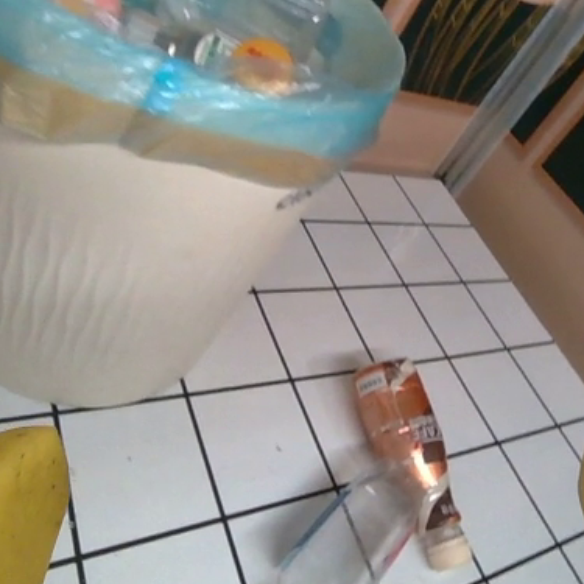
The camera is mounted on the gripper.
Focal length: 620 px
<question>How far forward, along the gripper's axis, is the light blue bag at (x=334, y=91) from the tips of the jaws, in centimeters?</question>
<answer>Measured along the approach axis, the fingertips are short of the light blue bag at (x=334, y=91) by 21.3 cm.</answer>
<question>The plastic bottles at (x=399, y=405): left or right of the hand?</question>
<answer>Horizontally, the plastic bottles at (x=399, y=405) is offset from the gripper to the right.</answer>
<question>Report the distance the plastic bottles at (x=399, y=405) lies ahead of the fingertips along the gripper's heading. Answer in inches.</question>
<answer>The gripper's remaining advance to be level with the plastic bottles at (x=399, y=405) is 12.7 in.</answer>
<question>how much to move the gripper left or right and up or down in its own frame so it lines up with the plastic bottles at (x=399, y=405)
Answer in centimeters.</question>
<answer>The alignment correction needed for the plastic bottles at (x=399, y=405) in gripper coordinates is 6.6 cm to the right and 28.0 cm down.</answer>
